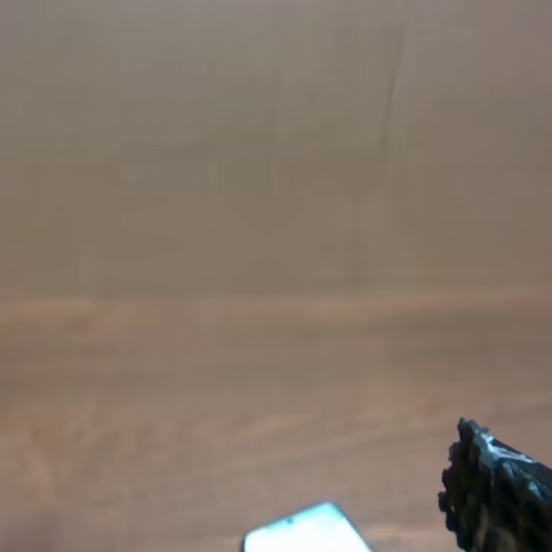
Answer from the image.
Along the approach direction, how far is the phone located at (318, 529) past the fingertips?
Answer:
6.2 inches
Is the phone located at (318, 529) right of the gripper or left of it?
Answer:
right
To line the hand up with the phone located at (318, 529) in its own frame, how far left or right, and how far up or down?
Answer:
right by 2.7 inches and down by 9.1 inches
